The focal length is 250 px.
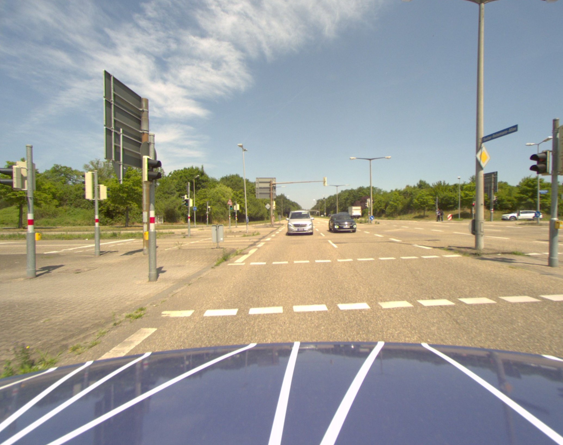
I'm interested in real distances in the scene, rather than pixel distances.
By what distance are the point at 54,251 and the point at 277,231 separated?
49.5 feet

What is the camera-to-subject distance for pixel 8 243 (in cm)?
1757

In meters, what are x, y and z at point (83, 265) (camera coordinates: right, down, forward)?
(-7.01, 1.55, 9.40)

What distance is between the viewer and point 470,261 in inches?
298

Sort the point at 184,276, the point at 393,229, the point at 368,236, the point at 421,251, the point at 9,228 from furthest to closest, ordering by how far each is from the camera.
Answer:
1. the point at 9,228
2. the point at 393,229
3. the point at 368,236
4. the point at 421,251
5. the point at 184,276

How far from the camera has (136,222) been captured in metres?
41.2

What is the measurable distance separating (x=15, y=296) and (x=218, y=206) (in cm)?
4595

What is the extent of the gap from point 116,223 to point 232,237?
2956 cm

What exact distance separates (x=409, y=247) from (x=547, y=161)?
19.2 ft

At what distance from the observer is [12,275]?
833 centimetres

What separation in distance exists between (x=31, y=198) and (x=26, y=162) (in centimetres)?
409

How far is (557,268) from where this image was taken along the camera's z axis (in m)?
5.80

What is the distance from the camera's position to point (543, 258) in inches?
297

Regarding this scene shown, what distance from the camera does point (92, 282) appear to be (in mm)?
7005

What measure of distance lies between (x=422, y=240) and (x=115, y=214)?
42.4 metres

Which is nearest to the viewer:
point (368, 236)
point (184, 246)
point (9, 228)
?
point (184, 246)

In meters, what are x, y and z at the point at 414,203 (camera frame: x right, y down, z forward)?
(30.58, -4.43, 54.75)

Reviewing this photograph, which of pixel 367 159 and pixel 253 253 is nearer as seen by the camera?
pixel 253 253

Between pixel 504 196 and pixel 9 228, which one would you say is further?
pixel 504 196

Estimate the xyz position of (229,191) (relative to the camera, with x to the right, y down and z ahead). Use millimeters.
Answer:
(-11095, -6761, 55450)

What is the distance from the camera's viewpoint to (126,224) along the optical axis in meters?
34.8

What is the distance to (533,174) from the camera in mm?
5826

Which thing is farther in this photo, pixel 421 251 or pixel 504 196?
pixel 504 196
